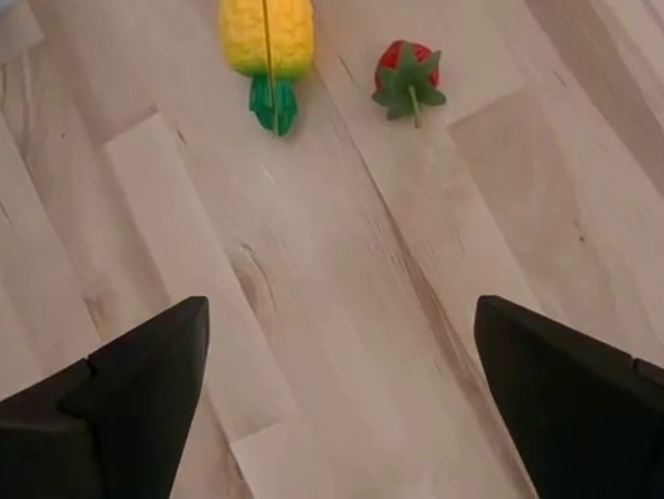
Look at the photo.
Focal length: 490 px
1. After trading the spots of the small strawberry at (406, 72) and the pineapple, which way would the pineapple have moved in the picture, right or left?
Right
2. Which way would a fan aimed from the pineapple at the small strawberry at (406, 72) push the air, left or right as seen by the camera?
Right
